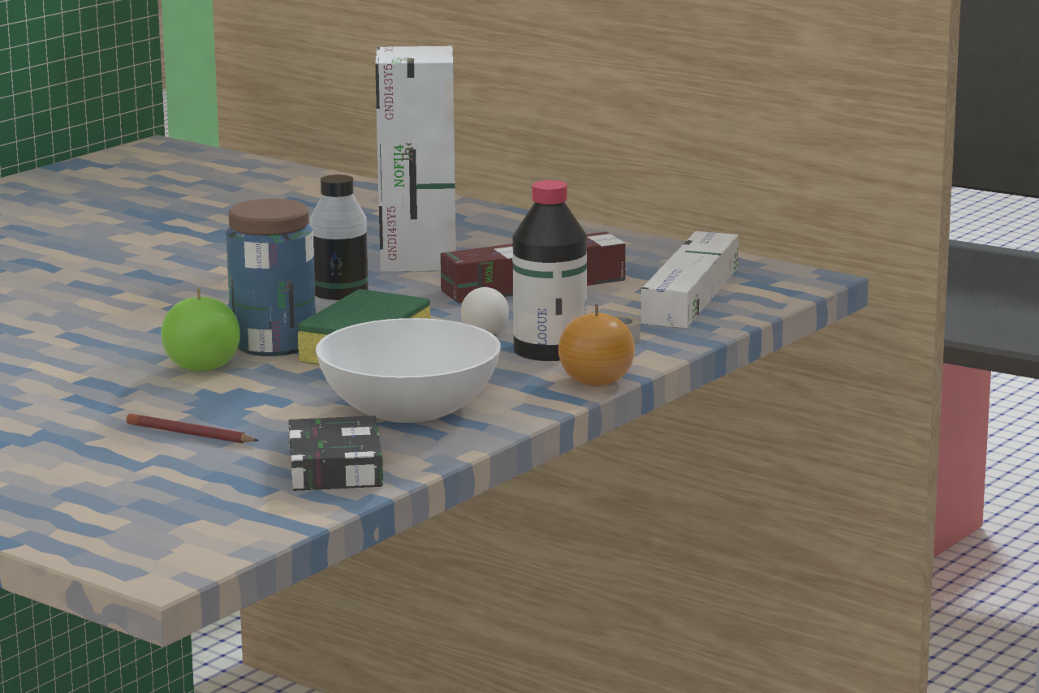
Q1. How far is the jar at 270,273 from where the picture was taken?
A1. I'd estimate 7.3ft.

Q2. How far is the box at 335,453 from where the picture was taken?
A2. I'd estimate 6.4ft.

Q3. How far is the bottle at 547,273 from where the picture was taken?
A3. I'd estimate 7.2ft.

